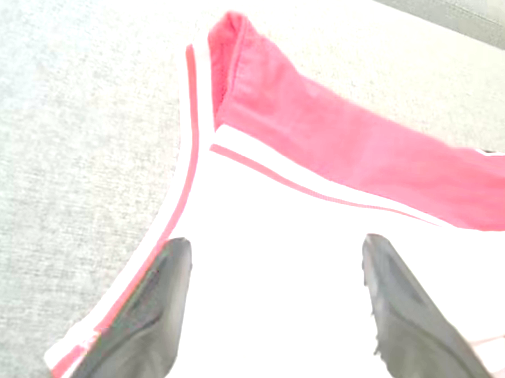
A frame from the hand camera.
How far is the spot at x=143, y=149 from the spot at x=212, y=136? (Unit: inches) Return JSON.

{"answer_in": 1.1}

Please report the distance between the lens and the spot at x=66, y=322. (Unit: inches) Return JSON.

{"answer_in": 5.3}

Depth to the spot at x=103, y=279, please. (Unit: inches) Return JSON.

{"answer_in": 5.8}

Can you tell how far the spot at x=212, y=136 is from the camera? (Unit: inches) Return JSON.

{"answer_in": 7.2}

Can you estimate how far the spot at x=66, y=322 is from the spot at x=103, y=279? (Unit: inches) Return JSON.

{"answer_in": 0.7}

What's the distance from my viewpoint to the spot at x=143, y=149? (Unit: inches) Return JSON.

{"answer_in": 7.2}

